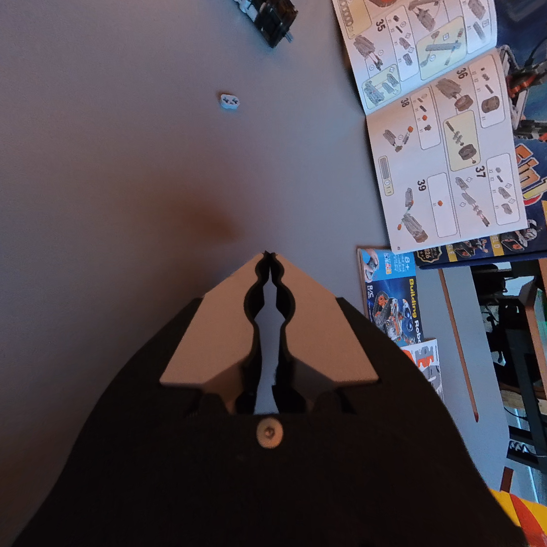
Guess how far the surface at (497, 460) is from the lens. 43.9 cm.
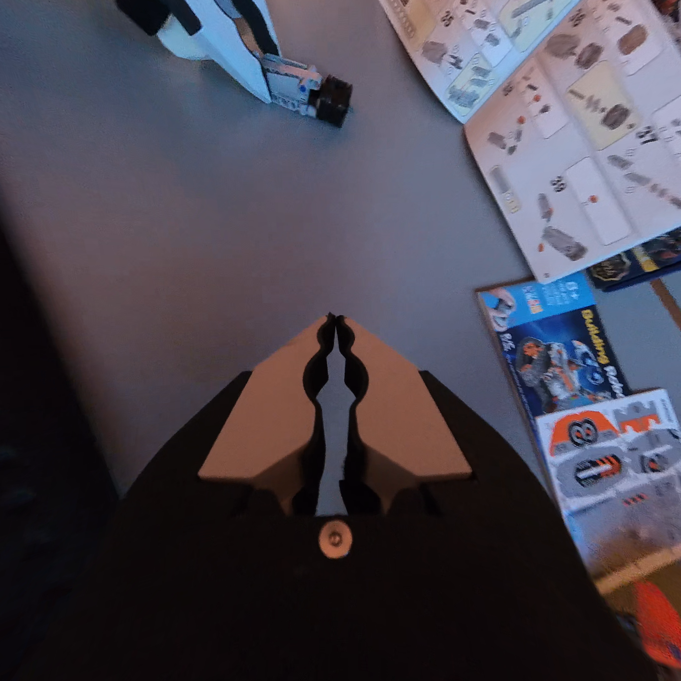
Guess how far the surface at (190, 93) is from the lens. 22.4 cm.
